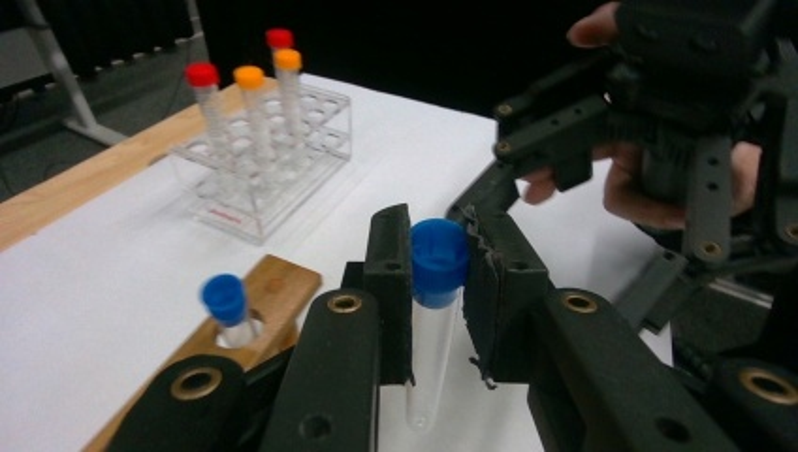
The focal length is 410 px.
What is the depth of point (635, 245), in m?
0.37
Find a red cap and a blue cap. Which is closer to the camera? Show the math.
Red cap: at (200, 70), depth: about 30.5 cm
Blue cap: at (223, 290), depth: about 16.1 cm
Comparison: 16.1 < 30.5
Answer: blue cap
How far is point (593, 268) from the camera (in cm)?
34.9
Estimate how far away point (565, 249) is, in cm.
36.4
